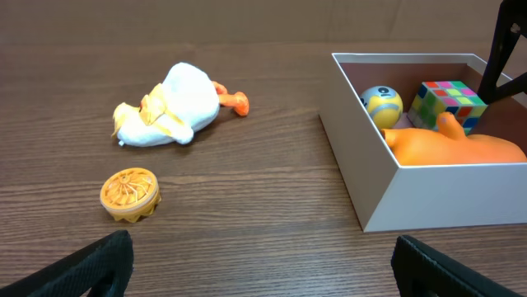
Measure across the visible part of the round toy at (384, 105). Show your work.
Real span ≈ 5.4 cm
Edge pixels: (373, 86), (395, 124)
Span in the image = √((395 - 373)² + (124 - 86)²) = 44 px
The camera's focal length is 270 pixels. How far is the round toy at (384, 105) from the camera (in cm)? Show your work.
Depth = focal length · real span / span in the image = 270 · 5.4 / 44 = 33.1 cm
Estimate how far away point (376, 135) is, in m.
0.225
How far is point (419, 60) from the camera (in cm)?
34.3
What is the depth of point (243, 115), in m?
0.376
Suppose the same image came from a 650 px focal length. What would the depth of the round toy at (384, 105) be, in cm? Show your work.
Depth = focal length · real span / span in the image = 650 · 5.4 / 44 = 79.8 cm
